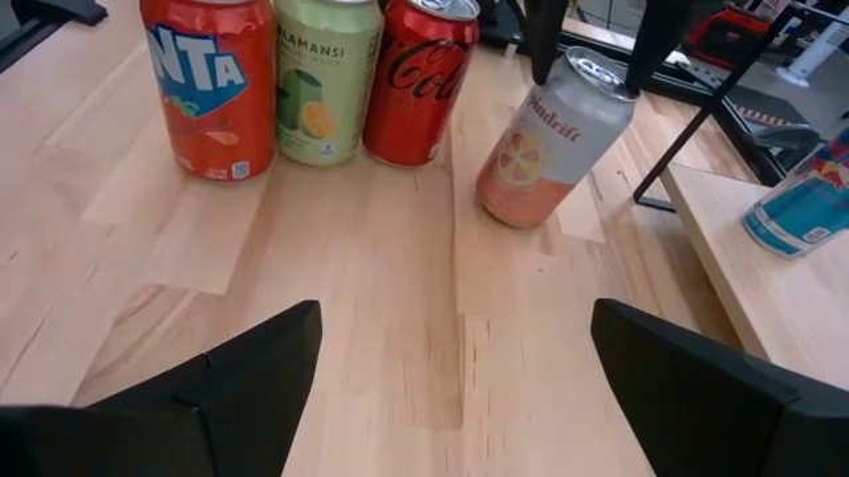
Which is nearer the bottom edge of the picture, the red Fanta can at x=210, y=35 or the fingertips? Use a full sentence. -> The fingertips are closer to the bottom edge than the red Fanta can at x=210, y=35.
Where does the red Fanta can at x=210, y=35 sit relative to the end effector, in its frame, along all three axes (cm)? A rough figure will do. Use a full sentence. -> In gripper coordinates, the offset from the fingertips to the red Fanta can at x=210, y=35 is 12cm to the left, 8cm up and 14cm forward.
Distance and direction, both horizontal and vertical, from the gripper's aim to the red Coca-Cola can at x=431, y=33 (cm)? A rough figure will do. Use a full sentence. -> Lining the jaws up with the red Coca-Cola can at x=431, y=33 requires a translation of 0cm to the left and 8cm up.
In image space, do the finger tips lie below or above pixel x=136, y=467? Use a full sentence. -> The finger tips appear above pixel x=136, y=467 in the photo.
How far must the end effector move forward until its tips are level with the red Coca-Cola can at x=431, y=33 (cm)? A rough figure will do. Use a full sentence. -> To be level with the red Coca-Cola can at x=431, y=33, the gripper must still advance 20cm.
